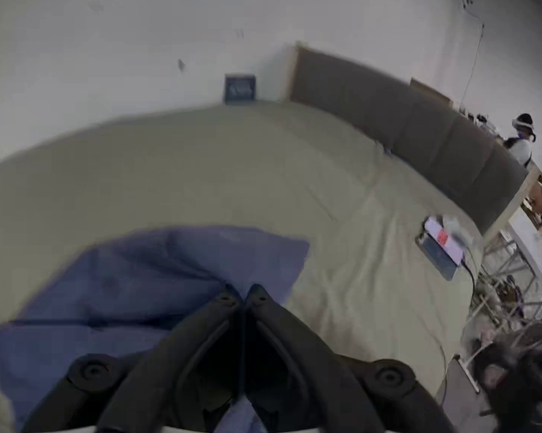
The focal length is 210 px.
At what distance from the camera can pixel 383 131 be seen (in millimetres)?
700

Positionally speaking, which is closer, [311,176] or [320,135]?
[311,176]

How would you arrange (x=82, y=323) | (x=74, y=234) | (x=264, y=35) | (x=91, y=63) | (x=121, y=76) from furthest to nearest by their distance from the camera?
(x=264, y=35)
(x=121, y=76)
(x=91, y=63)
(x=74, y=234)
(x=82, y=323)

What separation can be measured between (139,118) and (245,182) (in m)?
0.53

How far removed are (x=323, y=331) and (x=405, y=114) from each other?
29.32 inches

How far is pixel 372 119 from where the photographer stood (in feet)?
2.36

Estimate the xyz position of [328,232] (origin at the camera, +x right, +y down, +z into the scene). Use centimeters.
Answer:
(10.9, 3.2, 39.8)

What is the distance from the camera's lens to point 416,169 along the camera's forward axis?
0.65 m

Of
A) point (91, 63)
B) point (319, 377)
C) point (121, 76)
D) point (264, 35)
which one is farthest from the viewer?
point (264, 35)

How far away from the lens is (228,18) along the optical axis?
625 mm

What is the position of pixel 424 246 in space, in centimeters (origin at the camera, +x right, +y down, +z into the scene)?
(38.1, 8.1, 44.2)

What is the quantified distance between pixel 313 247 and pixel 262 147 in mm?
331

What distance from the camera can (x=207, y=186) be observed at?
41.4 centimetres

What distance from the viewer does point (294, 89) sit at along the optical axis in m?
0.94

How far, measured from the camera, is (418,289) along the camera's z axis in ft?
1.17

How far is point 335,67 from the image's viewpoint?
29.34 inches

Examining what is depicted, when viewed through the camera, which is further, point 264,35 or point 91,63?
point 264,35

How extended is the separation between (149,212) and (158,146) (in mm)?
250

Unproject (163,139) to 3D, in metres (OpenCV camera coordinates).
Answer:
(-0.299, -0.217, 0.522)

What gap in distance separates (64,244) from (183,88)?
0.79 m

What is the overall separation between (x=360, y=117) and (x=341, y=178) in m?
0.40

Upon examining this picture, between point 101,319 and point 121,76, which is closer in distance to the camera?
point 101,319

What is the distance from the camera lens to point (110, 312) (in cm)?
19.1
